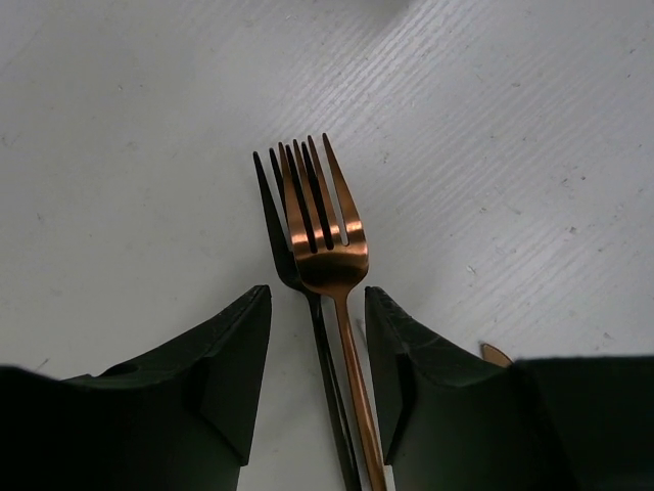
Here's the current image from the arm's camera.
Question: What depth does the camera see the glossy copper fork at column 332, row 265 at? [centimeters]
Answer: 14.8 cm

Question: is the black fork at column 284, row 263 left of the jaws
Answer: yes

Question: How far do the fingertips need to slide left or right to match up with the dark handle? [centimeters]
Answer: 0.8 cm to the right

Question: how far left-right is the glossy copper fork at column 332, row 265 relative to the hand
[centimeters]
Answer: 0.7 cm to the right

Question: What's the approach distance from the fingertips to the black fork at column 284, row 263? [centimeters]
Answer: 1.8 cm

